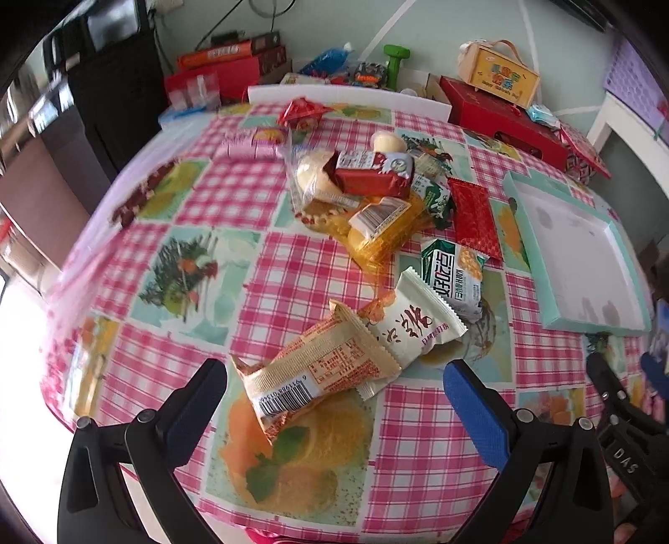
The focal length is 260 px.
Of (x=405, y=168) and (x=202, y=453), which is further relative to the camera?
(x=405, y=168)

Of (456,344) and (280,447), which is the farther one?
(456,344)

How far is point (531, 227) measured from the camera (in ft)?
0.761

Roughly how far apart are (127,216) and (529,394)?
520 millimetres

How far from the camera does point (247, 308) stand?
211 mm

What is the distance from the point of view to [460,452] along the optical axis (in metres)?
0.155

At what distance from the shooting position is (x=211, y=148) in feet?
1.056

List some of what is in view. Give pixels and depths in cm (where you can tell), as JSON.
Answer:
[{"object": "orange bag", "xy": [376, 234], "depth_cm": 19.5}, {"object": "barcode", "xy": [284, 397], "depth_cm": 14.2}, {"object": "green-white cracker pack", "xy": [454, 274], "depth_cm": 20.3}, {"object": "white pack", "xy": [412, 327], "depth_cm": 17.4}, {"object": "red foil pack", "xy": [475, 218], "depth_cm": 25.6}, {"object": "black cabinet", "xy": [109, 84]}]

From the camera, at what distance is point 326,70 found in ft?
1.688

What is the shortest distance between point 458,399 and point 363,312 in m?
0.109

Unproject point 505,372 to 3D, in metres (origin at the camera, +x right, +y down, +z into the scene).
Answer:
(0.155, 0.076, 0.186)

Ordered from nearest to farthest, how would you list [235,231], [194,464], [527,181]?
1. [194,464]
2. [235,231]
3. [527,181]

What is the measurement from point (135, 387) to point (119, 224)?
230 millimetres

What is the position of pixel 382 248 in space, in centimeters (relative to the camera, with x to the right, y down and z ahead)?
(3.9, -3.1, 19.9)

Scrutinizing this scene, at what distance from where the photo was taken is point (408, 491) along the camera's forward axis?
0.142 m

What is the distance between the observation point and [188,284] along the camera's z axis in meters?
0.220

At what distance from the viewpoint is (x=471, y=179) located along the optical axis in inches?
12.28

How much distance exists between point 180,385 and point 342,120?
422mm
